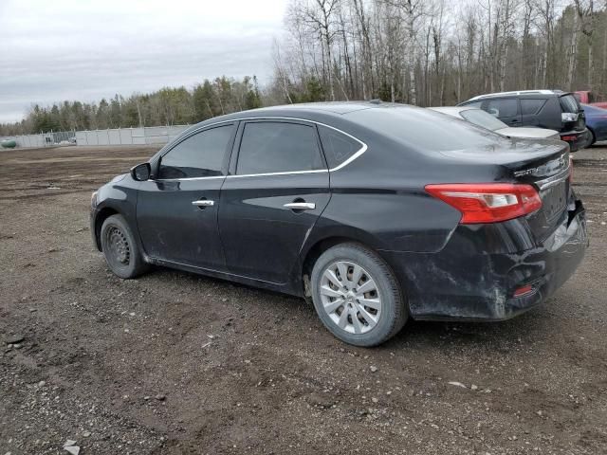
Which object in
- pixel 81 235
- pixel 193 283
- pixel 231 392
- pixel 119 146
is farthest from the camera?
pixel 119 146

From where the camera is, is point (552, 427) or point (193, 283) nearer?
point (552, 427)

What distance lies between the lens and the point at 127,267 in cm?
538

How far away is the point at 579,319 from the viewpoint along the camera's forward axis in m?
3.84

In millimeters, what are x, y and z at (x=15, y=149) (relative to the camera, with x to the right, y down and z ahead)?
(-33602, -9134, 60719)

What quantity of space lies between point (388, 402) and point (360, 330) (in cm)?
67

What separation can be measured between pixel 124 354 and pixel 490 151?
2912mm

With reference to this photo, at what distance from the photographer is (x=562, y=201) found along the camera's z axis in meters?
3.55

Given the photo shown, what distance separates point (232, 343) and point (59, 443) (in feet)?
4.45

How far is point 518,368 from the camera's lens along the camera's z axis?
3219mm

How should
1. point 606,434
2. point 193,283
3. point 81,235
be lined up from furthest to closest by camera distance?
point 81,235 > point 193,283 > point 606,434

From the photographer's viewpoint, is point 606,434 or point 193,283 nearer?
point 606,434

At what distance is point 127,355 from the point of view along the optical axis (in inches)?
146

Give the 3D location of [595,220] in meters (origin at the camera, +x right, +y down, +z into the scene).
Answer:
(3.88, -0.09, 6.91)

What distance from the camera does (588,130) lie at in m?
13.9

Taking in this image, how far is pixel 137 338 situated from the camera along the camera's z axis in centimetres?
400

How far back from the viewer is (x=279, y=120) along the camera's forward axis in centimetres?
404

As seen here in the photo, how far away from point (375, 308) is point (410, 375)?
484 millimetres

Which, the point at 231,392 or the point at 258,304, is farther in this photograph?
the point at 258,304

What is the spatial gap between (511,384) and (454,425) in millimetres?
567

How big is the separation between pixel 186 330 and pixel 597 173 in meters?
9.87

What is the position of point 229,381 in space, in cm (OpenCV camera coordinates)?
(-47, 98, 329)

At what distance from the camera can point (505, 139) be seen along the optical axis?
3.95 m
